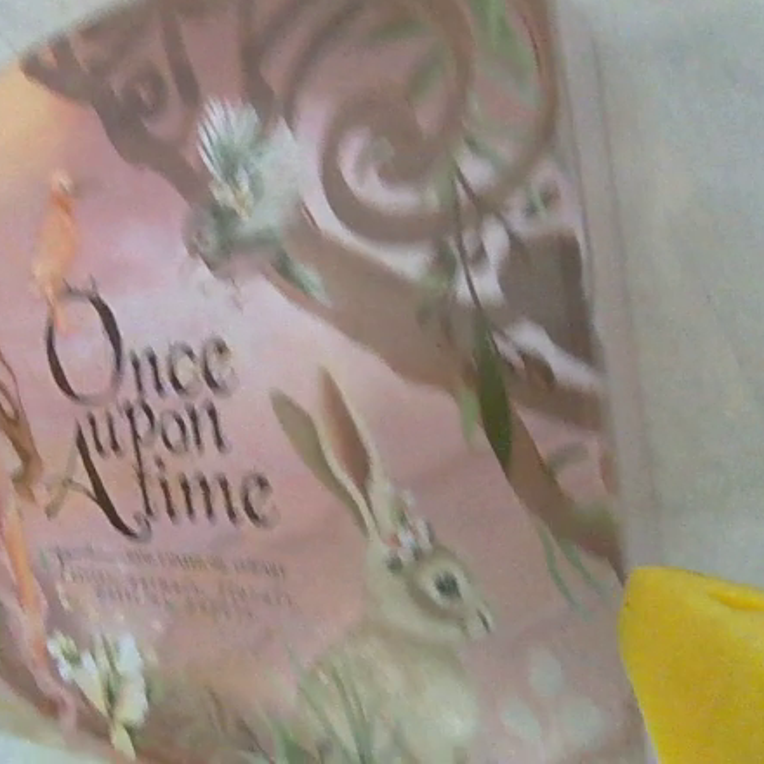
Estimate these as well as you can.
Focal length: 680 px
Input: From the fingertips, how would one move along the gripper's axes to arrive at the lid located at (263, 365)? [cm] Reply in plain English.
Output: Go 0.7 cm left, 1.1 cm up and 5.1 cm forward.
